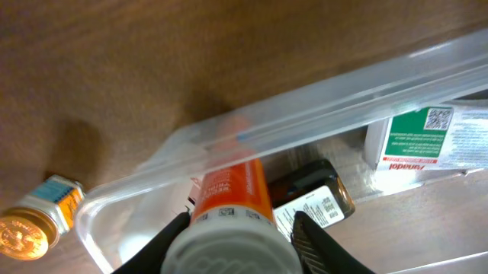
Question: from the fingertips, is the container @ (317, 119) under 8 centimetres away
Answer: Yes

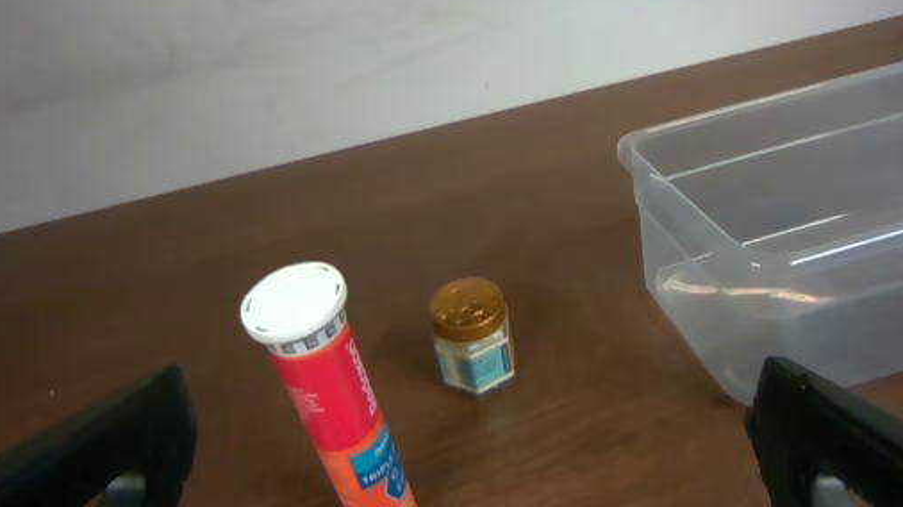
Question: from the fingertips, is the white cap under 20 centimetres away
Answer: Yes

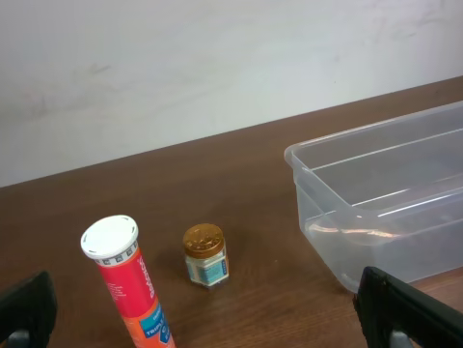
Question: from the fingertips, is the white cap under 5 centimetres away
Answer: No

